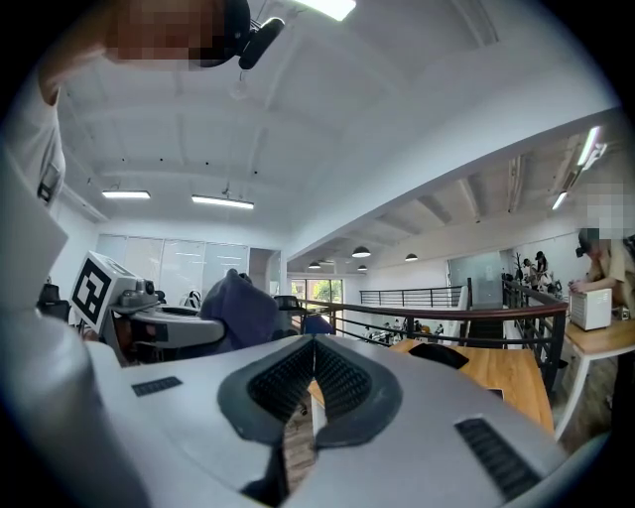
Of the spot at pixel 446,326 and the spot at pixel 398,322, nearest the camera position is the spot at pixel 446,326.
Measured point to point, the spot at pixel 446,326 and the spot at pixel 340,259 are 5.31 metres apart.
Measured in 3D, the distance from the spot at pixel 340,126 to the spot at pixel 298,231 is 2.43 metres.
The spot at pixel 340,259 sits 7.30 metres from the camera.
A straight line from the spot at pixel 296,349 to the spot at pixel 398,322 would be 6.82 metres long.
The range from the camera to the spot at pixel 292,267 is 6.66 metres.
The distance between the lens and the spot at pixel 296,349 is 0.09 metres.
